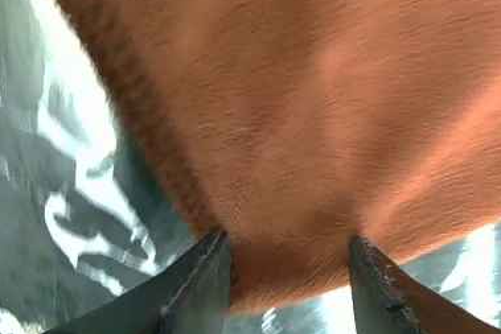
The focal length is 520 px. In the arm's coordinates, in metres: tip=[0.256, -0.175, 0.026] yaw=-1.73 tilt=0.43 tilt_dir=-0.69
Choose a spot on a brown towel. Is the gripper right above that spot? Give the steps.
Brown towel: at (389, 54)
Spot straight below the gripper: (281, 232)
Gap right in the image: about 0.028 m
Gap up in the image: about 0.054 m
Image right, in the arm's axes = (cos(yaw), sin(yaw)) = (cos(-1.73), sin(-1.73)) = (-0.159, -0.987)
Image up, in the arm's axes = (-sin(yaw), cos(yaw)) = (0.987, -0.159)
Move = gap right * image right + gap up * image up = 0.028 * (-0.159, -0.987) + 0.054 * (0.987, -0.159) = (0.049, -0.036) m
Goal = tip + move = (0.256, -0.175) + (0.049, -0.036) = (0.305, -0.211) m
Distance to move = sqrt(0.049^2 + (-0.036)^2) = 0.061 m
Lined up (within 0.02 m)? 0.061 >= 0.02, so no
